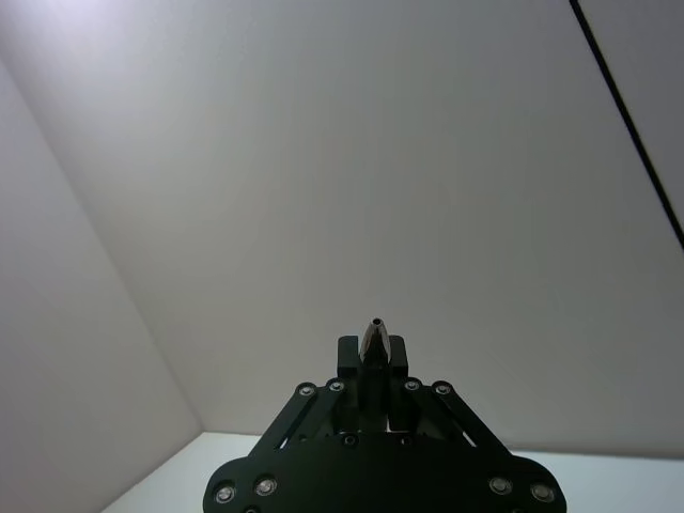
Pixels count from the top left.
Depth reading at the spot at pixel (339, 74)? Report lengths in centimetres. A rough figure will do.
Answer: Around 40 centimetres.
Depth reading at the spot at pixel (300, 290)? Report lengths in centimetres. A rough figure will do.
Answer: Around 55 centimetres.
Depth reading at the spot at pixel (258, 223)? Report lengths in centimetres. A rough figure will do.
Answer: Around 55 centimetres.
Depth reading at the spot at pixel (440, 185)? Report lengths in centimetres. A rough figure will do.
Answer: Around 37 centimetres.
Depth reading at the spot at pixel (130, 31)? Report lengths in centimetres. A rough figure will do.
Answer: Around 57 centimetres.
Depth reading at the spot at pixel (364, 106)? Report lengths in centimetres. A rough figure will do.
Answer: Around 39 centimetres.
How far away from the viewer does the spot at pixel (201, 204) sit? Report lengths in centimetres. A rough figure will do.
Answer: Around 62 centimetres.
